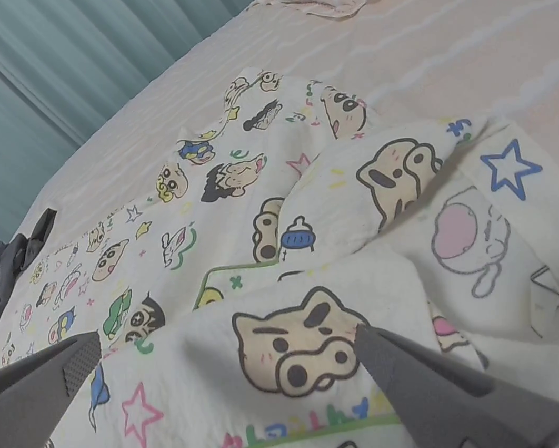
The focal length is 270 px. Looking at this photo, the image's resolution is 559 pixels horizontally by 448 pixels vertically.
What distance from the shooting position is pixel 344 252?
0.443 feet

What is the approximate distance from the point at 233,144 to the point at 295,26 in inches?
11.75

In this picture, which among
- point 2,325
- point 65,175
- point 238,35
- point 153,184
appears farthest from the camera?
point 65,175

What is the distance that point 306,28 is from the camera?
36.8 centimetres

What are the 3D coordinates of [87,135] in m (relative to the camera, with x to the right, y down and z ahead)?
(-1.195, -0.557, 1.387)

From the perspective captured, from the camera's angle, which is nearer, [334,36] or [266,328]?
[266,328]

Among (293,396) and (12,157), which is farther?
(12,157)

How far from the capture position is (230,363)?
104 mm

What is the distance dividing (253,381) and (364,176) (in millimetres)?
106

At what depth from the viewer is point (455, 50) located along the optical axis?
0.602 ft

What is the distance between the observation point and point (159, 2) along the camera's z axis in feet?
3.389

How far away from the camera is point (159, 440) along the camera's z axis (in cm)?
9.1

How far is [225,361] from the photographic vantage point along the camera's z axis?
0.104m

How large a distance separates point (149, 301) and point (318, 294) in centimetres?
11.6

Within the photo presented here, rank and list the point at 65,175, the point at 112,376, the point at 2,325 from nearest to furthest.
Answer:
the point at 112,376 → the point at 2,325 → the point at 65,175

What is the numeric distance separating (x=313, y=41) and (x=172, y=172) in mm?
252

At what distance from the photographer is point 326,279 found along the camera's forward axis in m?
0.117

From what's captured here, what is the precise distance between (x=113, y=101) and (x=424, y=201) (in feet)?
5.618

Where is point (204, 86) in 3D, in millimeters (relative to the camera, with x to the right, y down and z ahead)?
(-136, -263, 467)

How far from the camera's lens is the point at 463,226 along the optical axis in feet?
0.373

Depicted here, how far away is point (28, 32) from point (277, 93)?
173.2 cm

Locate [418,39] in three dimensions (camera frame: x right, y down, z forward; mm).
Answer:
(139, -166, 215)

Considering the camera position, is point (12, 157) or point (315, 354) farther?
point (12, 157)
